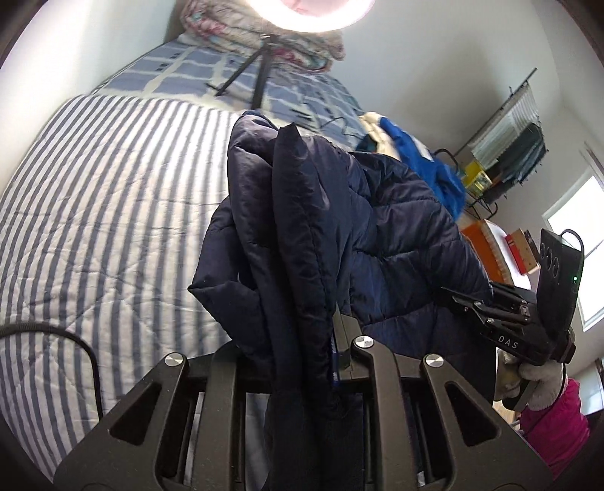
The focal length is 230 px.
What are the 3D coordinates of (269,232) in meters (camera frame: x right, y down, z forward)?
(-0.013, -0.001, 0.088)

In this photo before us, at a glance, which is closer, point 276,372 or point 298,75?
point 276,372

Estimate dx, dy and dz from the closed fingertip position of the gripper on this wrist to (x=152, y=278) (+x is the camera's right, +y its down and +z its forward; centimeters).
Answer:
(-15.0, 0.8, 6.1)

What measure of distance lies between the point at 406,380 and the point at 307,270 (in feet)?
0.173

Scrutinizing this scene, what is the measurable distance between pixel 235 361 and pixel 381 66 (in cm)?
178.8

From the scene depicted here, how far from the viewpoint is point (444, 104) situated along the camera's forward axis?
1480 mm

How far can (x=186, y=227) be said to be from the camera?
0.798 ft

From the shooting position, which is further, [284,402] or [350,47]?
[350,47]

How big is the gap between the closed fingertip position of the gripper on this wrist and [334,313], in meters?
0.040

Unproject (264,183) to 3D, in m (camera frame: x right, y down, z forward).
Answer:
(-0.017, -0.021, 0.094)

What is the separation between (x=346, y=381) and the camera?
0.063 metres

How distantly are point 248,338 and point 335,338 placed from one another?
32mm

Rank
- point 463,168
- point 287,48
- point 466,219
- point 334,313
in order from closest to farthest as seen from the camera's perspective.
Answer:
1. point 334,313
2. point 287,48
3. point 463,168
4. point 466,219

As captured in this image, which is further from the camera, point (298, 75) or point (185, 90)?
point (298, 75)

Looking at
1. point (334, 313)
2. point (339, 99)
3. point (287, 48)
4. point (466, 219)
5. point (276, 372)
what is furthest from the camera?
point (466, 219)

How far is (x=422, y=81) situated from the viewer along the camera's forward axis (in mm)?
1328

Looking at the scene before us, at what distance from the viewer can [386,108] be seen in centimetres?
154.7

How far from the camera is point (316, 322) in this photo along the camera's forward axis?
78mm

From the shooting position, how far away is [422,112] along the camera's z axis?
62.01 inches

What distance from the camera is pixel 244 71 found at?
0.642m

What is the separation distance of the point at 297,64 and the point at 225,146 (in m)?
0.788

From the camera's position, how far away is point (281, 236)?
0.083m

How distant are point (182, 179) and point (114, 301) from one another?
7.10 inches

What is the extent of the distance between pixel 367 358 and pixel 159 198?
27.8cm

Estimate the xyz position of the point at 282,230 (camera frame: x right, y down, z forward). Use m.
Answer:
(-0.008, -0.002, 0.084)

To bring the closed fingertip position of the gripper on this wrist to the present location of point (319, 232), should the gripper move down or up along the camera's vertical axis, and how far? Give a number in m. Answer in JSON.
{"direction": "up", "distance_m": 0.036}

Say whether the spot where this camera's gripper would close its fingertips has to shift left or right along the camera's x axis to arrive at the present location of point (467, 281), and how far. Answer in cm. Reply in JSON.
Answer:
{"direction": "right", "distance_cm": 14.6}
